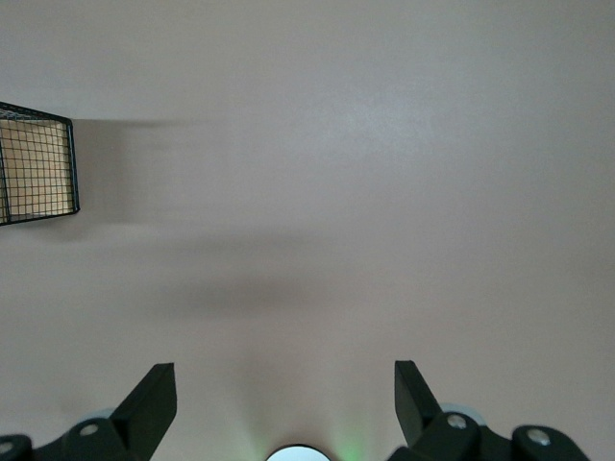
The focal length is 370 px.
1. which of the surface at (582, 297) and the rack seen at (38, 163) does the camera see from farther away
The surface at (582, 297)
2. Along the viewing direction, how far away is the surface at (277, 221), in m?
~0.634m
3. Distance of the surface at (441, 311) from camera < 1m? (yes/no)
Yes
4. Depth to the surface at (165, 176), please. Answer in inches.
~24.6in
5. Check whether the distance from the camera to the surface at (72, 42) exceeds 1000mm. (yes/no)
No
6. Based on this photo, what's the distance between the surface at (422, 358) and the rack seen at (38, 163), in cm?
~70.2cm
